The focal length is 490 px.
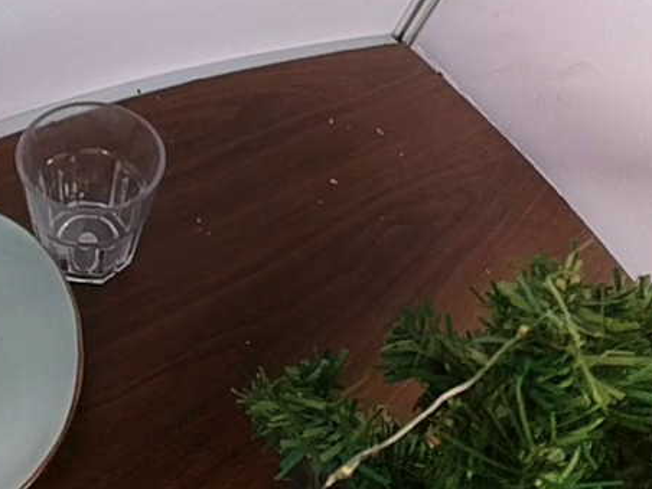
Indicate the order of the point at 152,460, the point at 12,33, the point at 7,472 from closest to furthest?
the point at 7,472 → the point at 152,460 → the point at 12,33

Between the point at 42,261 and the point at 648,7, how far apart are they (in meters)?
0.70

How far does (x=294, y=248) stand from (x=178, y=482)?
0.19 meters

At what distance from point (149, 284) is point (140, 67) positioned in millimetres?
237

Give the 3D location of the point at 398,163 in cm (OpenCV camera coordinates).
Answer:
(7.5, -8.3, 49.3)

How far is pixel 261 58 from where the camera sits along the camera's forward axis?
1.703 ft

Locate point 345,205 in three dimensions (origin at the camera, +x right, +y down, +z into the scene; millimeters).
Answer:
(17, -34, 425)

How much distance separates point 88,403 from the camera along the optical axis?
0.810ft

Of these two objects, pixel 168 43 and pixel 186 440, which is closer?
pixel 186 440

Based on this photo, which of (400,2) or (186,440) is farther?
(400,2)

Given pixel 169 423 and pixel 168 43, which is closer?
pixel 169 423

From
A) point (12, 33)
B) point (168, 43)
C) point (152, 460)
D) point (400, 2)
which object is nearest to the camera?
point (152, 460)

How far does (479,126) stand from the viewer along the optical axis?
2.037 feet

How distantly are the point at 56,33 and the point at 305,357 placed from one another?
316mm

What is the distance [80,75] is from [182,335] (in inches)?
9.98

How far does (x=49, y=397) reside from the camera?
0.22 meters

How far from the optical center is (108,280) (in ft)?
0.97

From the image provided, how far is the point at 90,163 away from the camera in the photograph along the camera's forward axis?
27.8cm

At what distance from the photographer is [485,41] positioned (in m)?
0.66

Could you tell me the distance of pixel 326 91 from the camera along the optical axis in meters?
0.52

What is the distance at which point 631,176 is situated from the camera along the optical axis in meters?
0.58

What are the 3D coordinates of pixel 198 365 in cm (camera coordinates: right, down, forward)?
(-7.9, 7.6, 28.9)

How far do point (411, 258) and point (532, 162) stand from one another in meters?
0.38
